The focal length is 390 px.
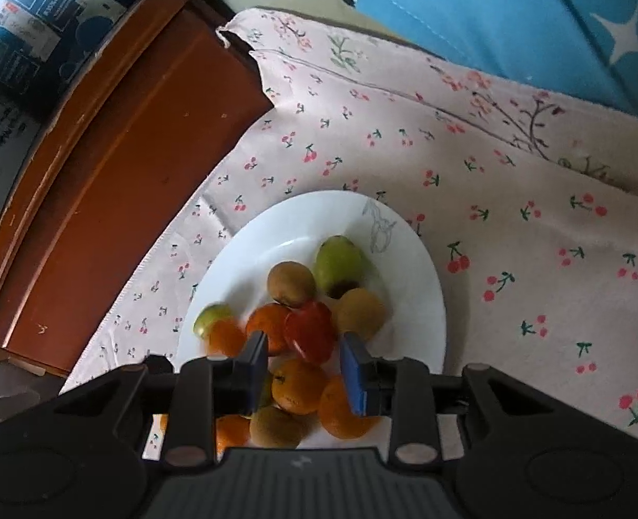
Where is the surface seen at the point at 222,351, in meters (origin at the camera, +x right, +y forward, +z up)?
(-0.059, 0.231, -0.057)

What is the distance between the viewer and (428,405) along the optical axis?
2.92 inches

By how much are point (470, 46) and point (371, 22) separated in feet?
0.180

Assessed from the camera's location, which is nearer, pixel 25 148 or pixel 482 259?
pixel 482 259

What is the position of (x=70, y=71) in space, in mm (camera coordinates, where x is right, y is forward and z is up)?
(-342, 417, 260)

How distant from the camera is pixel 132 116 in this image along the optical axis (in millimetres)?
302

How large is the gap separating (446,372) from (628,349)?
0.090 m

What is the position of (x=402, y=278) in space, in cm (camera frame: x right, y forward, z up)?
(4.4, 20.4, -1.0)

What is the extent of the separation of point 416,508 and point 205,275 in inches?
10.90

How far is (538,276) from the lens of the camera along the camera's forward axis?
16.7 centimetres

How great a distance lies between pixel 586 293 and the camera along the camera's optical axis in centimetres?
14.8

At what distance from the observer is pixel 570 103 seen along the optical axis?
104mm

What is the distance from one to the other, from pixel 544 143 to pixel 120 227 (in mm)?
368

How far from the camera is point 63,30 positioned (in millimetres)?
364

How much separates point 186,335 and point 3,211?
0.728 feet

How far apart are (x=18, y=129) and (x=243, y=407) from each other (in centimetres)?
56.1

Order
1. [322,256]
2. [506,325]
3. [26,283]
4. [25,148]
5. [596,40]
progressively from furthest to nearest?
[25,148]
[26,283]
[322,256]
[506,325]
[596,40]

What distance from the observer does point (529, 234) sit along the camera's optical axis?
0.585ft

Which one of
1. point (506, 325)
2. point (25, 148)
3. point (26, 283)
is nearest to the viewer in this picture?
point (506, 325)

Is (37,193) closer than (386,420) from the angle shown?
No

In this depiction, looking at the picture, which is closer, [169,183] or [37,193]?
[37,193]

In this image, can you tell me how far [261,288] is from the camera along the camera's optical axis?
27.4 cm

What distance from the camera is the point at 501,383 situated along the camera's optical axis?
7.9cm
